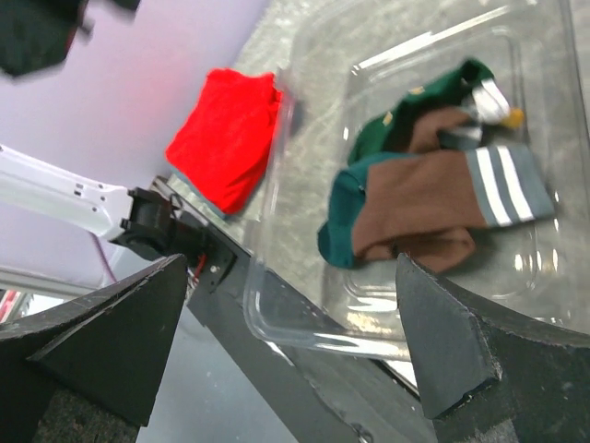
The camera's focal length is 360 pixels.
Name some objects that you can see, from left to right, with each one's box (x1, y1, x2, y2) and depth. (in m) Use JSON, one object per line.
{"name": "red cloth", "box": [166, 69, 281, 214], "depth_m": 0.602}
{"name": "clear plastic bin", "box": [244, 0, 590, 360], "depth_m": 0.538}
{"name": "brown and green sock", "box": [348, 58, 493, 165], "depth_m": 0.398}

